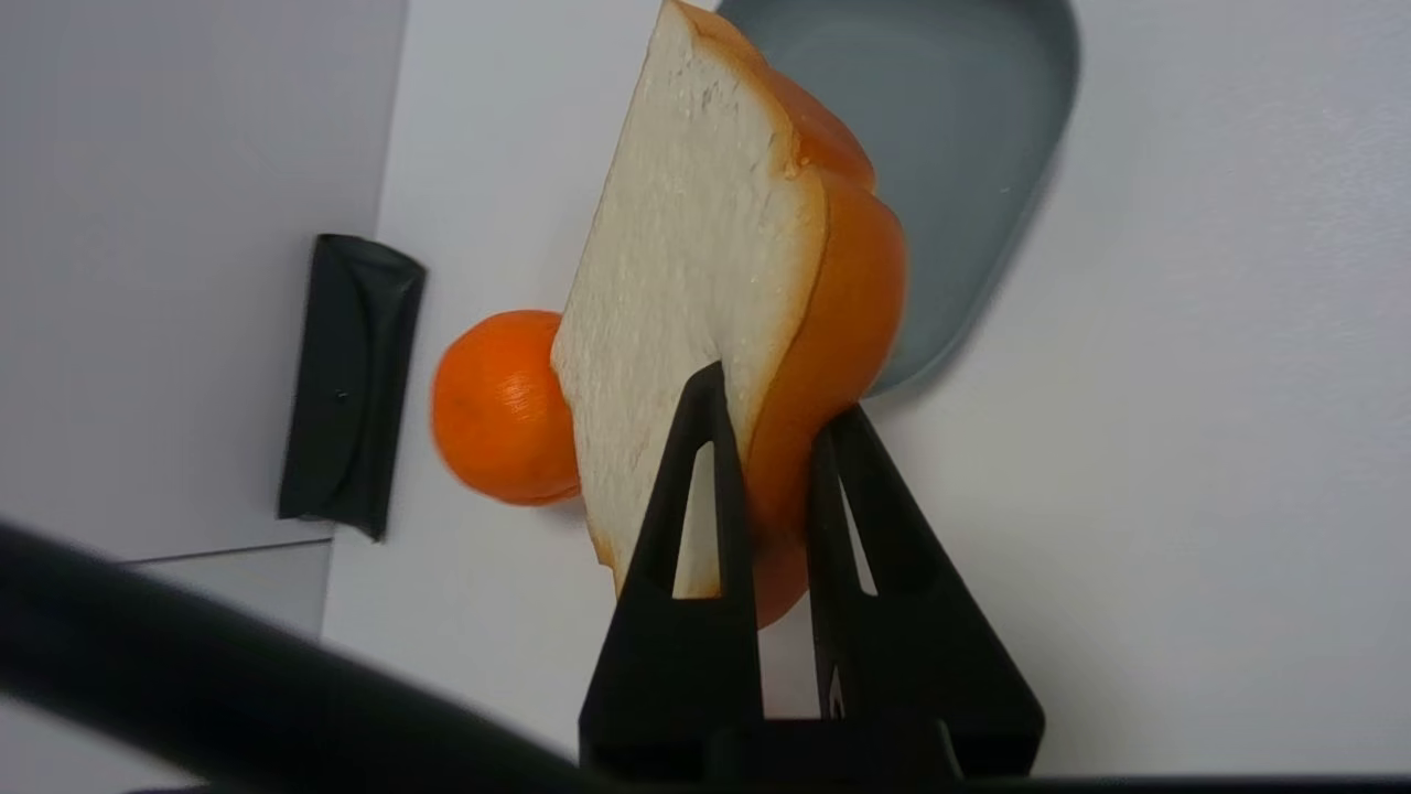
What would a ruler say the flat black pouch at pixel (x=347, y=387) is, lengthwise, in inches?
~6.6 in
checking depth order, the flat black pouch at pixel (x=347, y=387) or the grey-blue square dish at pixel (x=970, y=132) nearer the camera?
the grey-blue square dish
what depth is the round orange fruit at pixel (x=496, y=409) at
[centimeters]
~24.0 cm
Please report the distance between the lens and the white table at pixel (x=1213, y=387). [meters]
~0.174 m
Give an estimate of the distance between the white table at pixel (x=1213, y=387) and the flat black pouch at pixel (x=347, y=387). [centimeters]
~40.3 cm
